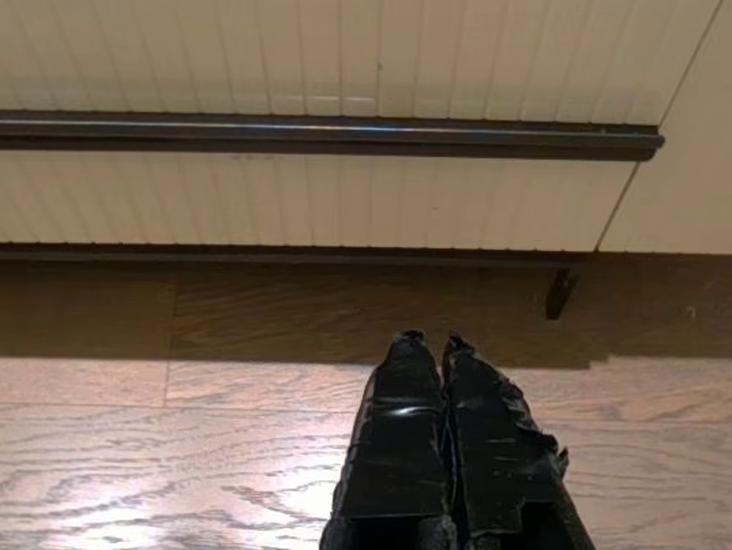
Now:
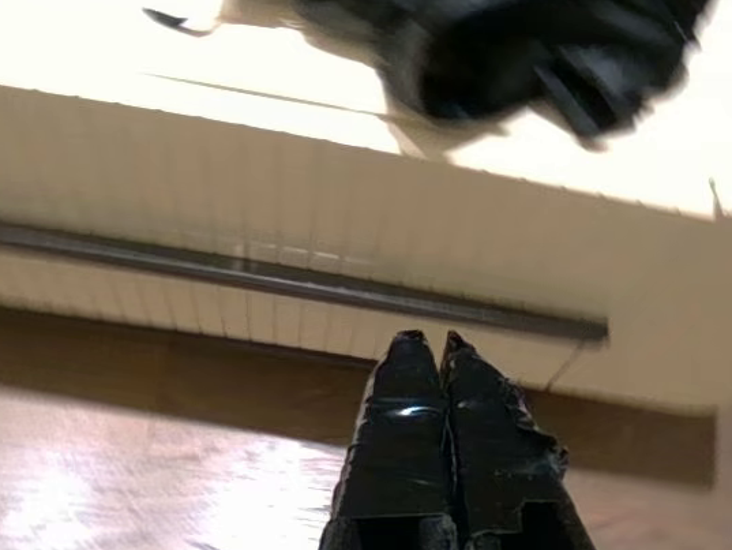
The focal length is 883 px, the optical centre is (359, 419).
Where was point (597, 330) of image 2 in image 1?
[649, 141]
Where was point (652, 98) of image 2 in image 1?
out of view
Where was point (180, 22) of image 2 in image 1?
out of view
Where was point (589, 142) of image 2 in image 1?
out of view
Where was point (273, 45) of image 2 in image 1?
out of view
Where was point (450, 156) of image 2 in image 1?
out of view
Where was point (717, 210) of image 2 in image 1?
out of view
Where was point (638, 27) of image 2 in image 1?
out of view
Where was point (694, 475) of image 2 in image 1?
out of view
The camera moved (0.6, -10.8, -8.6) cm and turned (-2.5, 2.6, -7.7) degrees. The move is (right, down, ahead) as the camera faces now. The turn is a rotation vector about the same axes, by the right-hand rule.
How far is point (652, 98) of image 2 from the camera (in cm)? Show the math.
Match in image 1: out of view, so can't triangulate
Depth ≈ 43.7 cm
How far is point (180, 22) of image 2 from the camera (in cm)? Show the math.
Match in image 1: out of view, so can't triangulate
Depth ≈ 45.5 cm
